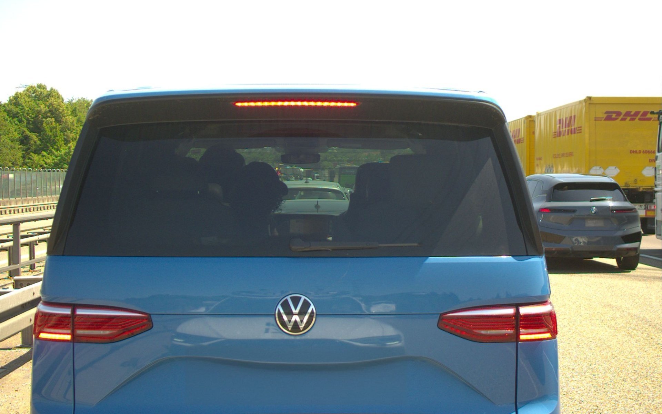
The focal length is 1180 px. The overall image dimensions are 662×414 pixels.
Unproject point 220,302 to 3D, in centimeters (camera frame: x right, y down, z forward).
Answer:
(-34, 32, 376)

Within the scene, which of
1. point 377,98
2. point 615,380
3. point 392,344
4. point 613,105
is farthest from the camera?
point 613,105

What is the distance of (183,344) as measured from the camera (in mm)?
3750

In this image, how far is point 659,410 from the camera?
7.98 meters

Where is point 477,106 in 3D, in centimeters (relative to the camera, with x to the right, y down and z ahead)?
(55, -35, 434)

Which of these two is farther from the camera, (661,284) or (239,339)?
(661,284)

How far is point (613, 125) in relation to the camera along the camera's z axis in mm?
34386

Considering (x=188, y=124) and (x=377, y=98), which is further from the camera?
(x=377, y=98)

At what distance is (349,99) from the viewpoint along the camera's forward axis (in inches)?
177

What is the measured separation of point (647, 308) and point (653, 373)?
16.6 ft

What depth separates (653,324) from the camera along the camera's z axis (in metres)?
13.0

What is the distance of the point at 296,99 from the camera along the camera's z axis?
4.49 meters

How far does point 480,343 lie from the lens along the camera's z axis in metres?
3.82

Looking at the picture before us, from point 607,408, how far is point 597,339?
11.4 ft

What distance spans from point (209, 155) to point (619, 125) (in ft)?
104

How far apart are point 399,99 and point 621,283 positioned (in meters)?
14.3

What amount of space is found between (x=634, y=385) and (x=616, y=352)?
1750mm

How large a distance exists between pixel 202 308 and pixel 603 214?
660 inches

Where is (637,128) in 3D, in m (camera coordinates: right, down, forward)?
(8.99, -2.14, 34.39)

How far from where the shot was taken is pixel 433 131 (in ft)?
12.6

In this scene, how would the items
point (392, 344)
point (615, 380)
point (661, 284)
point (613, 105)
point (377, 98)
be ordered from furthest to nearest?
point (613, 105) > point (661, 284) > point (615, 380) > point (377, 98) > point (392, 344)

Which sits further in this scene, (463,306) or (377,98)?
(377,98)

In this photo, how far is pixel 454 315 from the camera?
148 inches
